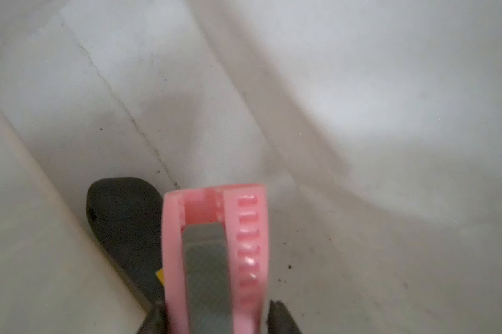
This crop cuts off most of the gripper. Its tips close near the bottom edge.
What is the current distance between the fingertips and the pink art knife located at 249,230 in centimeters? Answer in JSON.

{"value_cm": 3.2}

